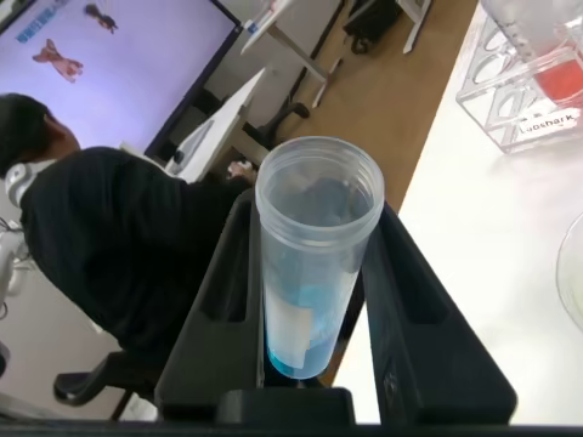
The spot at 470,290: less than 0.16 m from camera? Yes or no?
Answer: no
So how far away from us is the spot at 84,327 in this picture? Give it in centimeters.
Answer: roughly 264.7 cm
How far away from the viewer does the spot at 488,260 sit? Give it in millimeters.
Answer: roughly 291 mm
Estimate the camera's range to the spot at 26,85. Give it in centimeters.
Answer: roughly 234.1 cm
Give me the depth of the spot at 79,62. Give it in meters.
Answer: roughly 2.495 m
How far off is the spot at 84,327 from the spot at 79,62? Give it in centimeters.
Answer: roughly 178.7 cm
